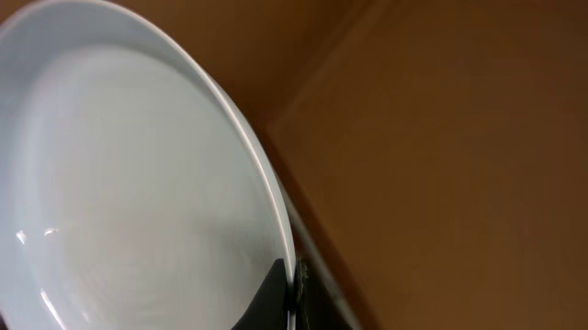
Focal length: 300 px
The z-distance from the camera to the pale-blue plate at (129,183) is 16 cm.
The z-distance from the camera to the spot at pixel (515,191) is 40 cm.
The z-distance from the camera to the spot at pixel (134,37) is 13 cm.
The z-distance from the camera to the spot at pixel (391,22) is 49 cm.
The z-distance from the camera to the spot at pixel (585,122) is 35 cm.
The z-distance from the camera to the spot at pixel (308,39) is 52 cm.
